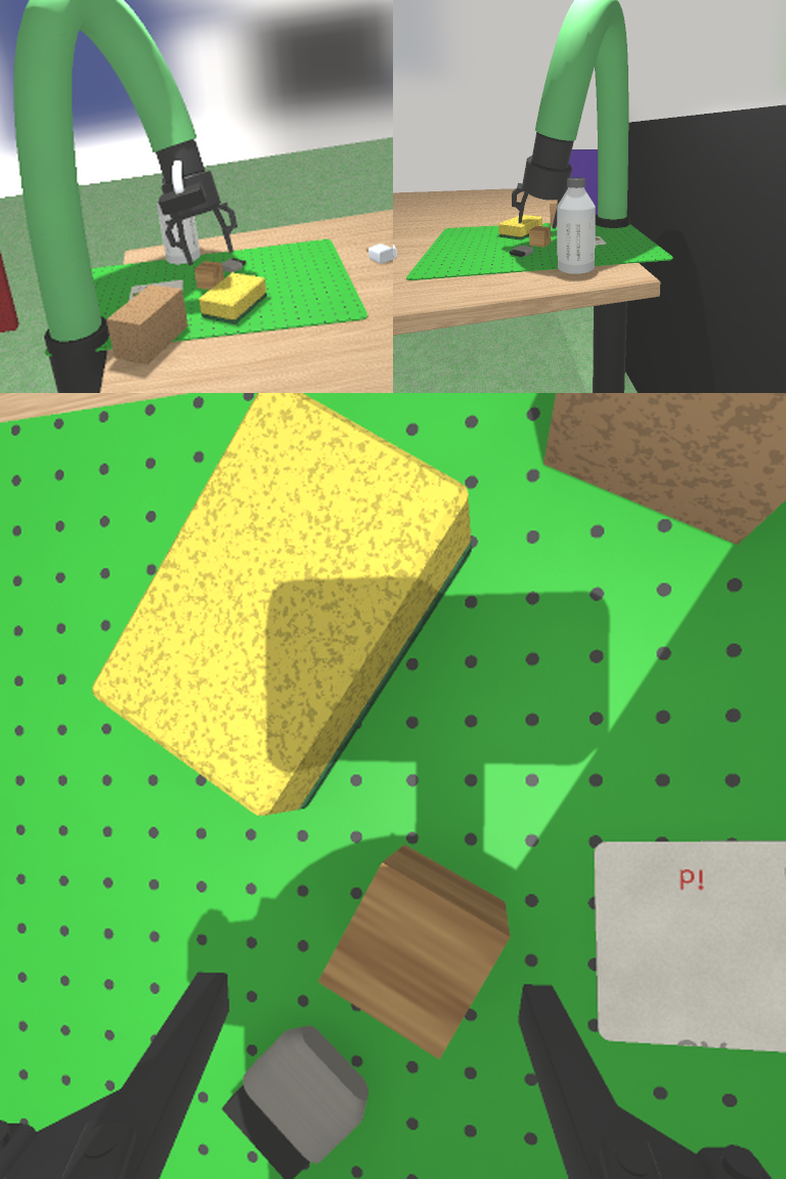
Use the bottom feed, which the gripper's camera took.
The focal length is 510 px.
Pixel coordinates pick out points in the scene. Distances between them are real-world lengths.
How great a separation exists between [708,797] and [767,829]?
16mm

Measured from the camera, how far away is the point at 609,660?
139 mm

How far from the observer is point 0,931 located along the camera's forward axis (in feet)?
0.57

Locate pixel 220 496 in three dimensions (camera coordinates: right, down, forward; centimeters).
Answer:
(-4.2, -7.0, 12.5)

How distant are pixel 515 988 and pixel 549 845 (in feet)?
0.14

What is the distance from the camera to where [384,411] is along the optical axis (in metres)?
0.15

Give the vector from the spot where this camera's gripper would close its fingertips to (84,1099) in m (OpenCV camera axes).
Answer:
(-0.099, 0.060, 0.062)

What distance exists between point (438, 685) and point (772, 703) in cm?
8.6

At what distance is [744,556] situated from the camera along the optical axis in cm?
13.2

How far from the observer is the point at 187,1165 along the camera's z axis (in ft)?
0.54

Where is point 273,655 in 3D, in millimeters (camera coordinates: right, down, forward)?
(-29, -31, 123)

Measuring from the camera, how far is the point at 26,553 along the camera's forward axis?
0.17 metres

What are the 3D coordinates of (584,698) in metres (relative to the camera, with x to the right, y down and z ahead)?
(0.052, -0.024, 0.140)

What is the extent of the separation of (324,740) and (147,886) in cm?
8.3

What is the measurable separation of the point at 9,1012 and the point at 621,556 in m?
0.24

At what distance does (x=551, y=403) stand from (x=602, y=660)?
0.236 ft

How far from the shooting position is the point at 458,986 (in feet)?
0.38

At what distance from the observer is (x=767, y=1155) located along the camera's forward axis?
13.4 cm

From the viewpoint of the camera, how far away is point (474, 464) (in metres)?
0.14
